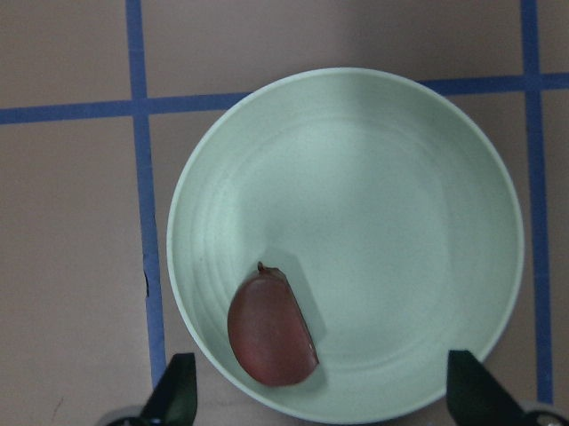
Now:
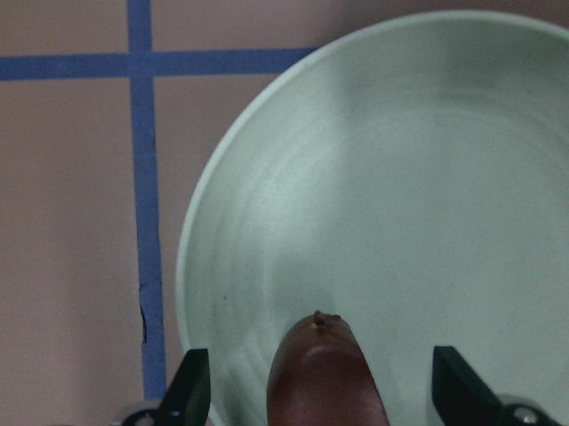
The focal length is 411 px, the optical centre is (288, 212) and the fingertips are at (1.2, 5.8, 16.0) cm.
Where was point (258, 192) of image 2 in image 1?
[220, 187]
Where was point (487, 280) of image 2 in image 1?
[376, 239]
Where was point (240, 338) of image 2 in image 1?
[212, 287]
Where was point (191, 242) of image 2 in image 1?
[176, 220]
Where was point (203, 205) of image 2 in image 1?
[182, 196]
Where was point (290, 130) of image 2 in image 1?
[239, 144]
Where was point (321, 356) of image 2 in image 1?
[263, 294]
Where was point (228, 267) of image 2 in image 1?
[202, 239]
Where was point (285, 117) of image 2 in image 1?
[235, 136]
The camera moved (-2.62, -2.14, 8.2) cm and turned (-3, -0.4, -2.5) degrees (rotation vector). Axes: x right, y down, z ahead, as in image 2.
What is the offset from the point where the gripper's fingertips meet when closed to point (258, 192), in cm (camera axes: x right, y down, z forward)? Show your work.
Match in image 1: (220, 187)
Lens distortion: small
Corrected for the turn = (220, 187) rotated by (3, 0.4, 2.5) degrees = (224, 162)
Parallax in x = 224 - 258 = -34 px
Pixels from centre = 224 - 288 = -64 px
Depth = (focal length · move right - pixels from centre · move ahead) / parallax = (411 · (-2.62) - (-64) · 8.2) / (-34) = (-1076.82 - (-524.8)) / (-34) = -552.02 / (-34) = 16.2 cm
Right of the camera = (x - centre x) · depth / focal length = (258 - 288) · 16.2 / 411 = -1.2 cm
Down from the camera = (y - centre y) · depth / focal length = (192 - 212) · 16.2 / 411 = -0.8 cm
Offset = (right, down, depth) - fingertips = (-1.2, -0.8, 16.2) - (1.2, 5.8, 16.0) = (-2.4, -6.6, 0.2) cm
Would the fingertips close on that exact spot? no
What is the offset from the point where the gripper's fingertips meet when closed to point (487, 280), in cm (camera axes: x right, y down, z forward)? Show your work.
Match in image 1: (376, 239)
Lens distortion: small
Corrected for the turn = (376, 239) rotated by (3, 0.4, 2.5) degrees = (378, 221)
Parallax in x = 378 - 487 = -109 px
Pixels from centre = 378 - 288 = 90 px
Depth = (focal length · move right - pixels from centre · move ahead) / parallax = (411 · (-2.62) - 90 · 8.2) / (-109) = (-1076.82 - 738) / (-109) = -1814.82 / (-109) = 16.6 cm
Right of the camera = (x - centre x) · depth / focal length = (487 - 288) · 16.6 / 411 = 8.0 cm
Down from the camera = (y - centre y) · depth / focal length = (280 - 212) · 16.6 / 411 = 2.7 cm
Offset = (right, down, depth) - fingertips = (8.0, 2.7, 16.6) - (1.2, 5.8, 16.0) = (6.8, -3.1, 0.6) cm
Would the fingertips close on that exact spot? no
